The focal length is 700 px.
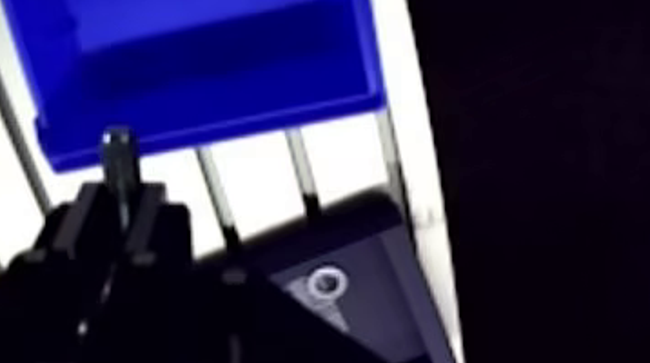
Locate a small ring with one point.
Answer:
(327, 284)

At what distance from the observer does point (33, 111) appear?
1.162ft

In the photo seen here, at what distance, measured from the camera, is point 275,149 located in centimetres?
38.1

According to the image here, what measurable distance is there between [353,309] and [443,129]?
1.022 metres

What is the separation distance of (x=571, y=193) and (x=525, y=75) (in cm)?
31.7

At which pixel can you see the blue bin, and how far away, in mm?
(189, 17), 340 mm

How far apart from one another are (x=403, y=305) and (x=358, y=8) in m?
0.211

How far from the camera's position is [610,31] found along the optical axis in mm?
1361

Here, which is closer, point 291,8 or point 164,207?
point 164,207

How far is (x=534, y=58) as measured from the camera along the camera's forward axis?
1365 millimetres

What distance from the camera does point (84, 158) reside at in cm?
29.8

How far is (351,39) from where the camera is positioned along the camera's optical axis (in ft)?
1.115

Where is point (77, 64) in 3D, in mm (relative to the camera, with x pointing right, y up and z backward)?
(-127, 60, -338)

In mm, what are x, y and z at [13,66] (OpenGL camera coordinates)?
(-166, 61, -342)

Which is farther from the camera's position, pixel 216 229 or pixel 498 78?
pixel 498 78

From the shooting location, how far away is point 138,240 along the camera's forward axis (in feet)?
0.462

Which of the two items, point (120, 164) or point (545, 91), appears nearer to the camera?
point (120, 164)

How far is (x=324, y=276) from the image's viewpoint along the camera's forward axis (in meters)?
0.413

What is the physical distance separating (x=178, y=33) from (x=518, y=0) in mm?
1104
